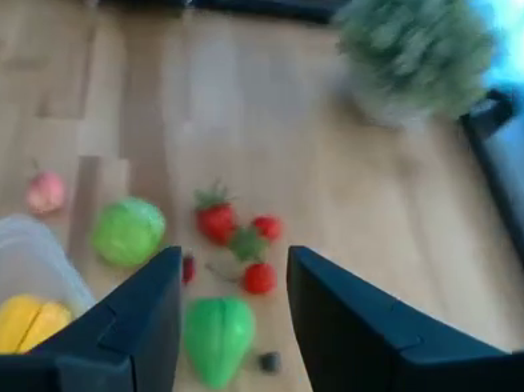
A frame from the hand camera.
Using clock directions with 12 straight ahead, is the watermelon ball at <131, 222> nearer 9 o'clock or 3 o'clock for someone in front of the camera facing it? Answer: 3 o'clock
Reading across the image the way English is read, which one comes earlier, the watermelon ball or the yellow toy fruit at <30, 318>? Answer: the yellow toy fruit
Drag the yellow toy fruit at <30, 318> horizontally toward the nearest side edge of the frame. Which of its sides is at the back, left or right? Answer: right
